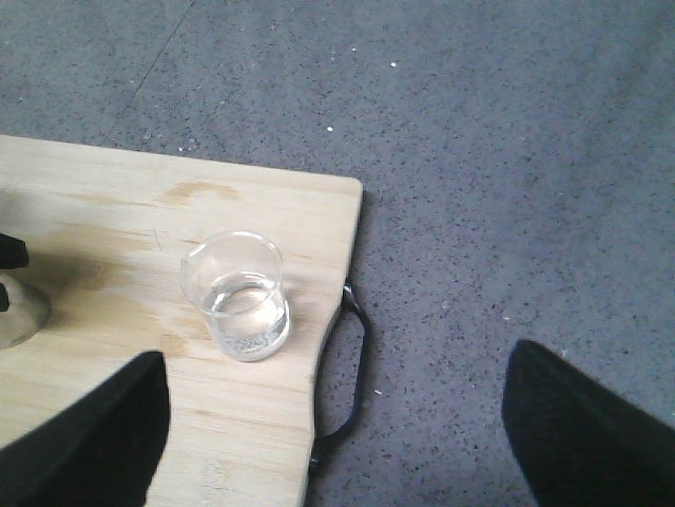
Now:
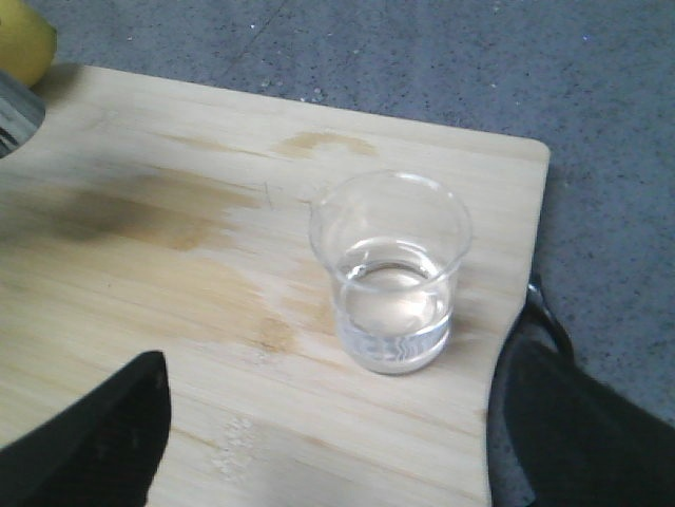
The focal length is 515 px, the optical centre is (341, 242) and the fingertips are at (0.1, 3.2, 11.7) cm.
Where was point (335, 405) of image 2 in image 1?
[216, 387]
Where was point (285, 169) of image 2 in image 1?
[169, 216]
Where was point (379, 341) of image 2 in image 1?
[239, 342]
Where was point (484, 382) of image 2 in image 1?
[312, 357]
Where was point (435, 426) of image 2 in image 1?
[280, 390]
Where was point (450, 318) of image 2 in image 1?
[288, 318]
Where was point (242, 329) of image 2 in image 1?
[146, 344]
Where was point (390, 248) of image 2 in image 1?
[240, 278]
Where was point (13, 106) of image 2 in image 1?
out of view
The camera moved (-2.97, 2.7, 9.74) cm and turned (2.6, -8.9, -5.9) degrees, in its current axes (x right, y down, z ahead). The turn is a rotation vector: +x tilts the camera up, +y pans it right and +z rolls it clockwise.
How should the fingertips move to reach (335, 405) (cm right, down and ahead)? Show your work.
Match in image 1: (216, 387)
Lens distortion: small
With the camera's turn undone = (216, 387) rotated by (-2.6, 8.9, 5.9) degrees = (282, 399)
Shift in x = 282 - 335 = -53 px
Pixels from centre = 282 - 341 = -59 px
Depth = (focal length * move right - pixels from centre * move ahead) / shift = (515 * (-2.97) - (-59) * 9.74) / (-53) = (-1529.55 - (-574.66)) / (-53) = -954.89 / (-53) = 18.0 cm
Right of the camera = (x - centre x) * depth / focal length = (335 - 341) * 18.0 / 515 = -0.2 cm
Down from the camera = (y - centre y) * depth / focal length = (405 - 242) * 18.0 / 515 = 5.7 cm
Offset = (right, down, depth) - fingertips = (-0.2, 5.7, 18.0) - (0.1, 3.2, 11.7) = (-0.3, 2.5, 6.3) cm
Would closing now pinch that exact spot? no
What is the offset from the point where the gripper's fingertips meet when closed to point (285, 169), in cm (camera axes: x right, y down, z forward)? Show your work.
Match in image 1: (169, 216)
Lens distortion: small
With the camera's turn undone = (169, 216) rotated by (-2.6, 8.9, 5.9) degrees = (257, 227)
Shift in y = 227 - 169 = 58 px
Pixels from centre = 227 - 242 = -15 px
Depth = (focal length * move down - pixels from centre * move ahead) / shift = (515 * 2.7 - (-15) * 9.74) / 58 = (1390.5 - (-146.1)) / 58 = 1536.6 / 58 = 26.5 cm
Right of the camera = (x - centre x) * depth / focal length = (285 - 341) * 26.5 / 515 = -2.9 cm
Down from the camera = (y - centre y) * depth / focal length = (169 - 242) * 26.5 / 515 = -3.8 cm
Offset = (right, down, depth) - fingertips = (-2.9, -3.8, 26.5) - (0.1, 3.2, 11.7) = (-3.0, -7.0, 14.8) cm
Would closing now pinch that exact spot? no
